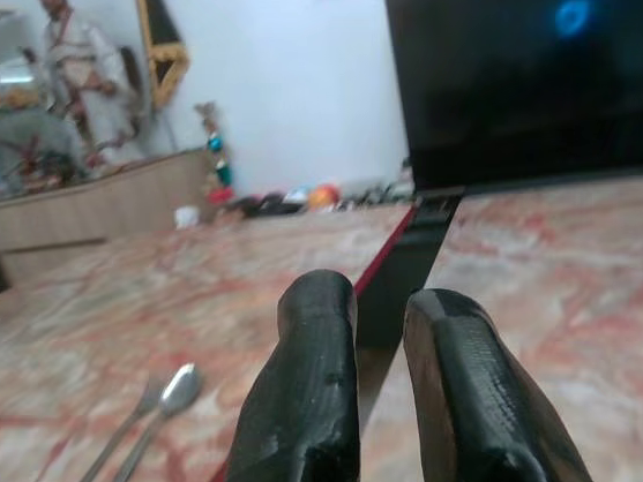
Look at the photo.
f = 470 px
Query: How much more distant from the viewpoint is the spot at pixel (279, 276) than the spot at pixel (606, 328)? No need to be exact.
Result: 34 cm farther.
